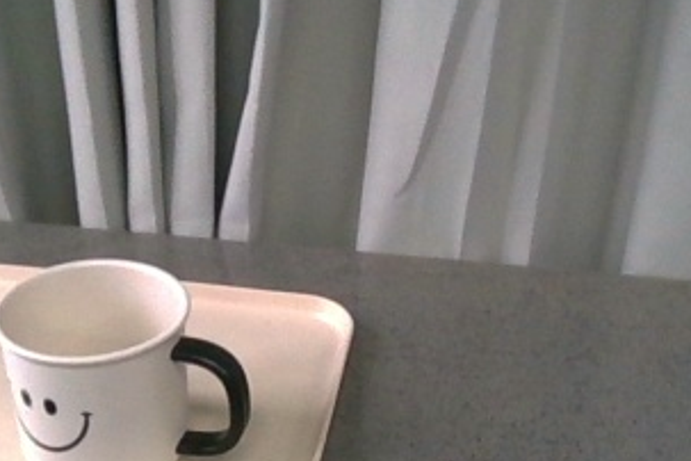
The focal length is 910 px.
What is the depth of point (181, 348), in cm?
42.7
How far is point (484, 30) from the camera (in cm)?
54.5
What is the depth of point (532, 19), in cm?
55.0
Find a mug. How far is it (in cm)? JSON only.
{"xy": [92, 329], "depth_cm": 48.2}
